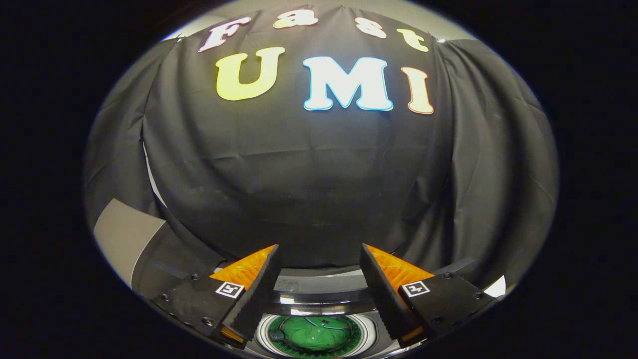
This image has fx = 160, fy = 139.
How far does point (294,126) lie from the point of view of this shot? Close to 23.8 inches.
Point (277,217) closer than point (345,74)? No
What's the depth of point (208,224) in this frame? Looks like 28.5 inches.
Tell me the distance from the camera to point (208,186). That's 25.7 inches.
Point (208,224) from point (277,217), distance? ~16.9 inches
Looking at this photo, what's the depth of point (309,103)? 22.4 inches.
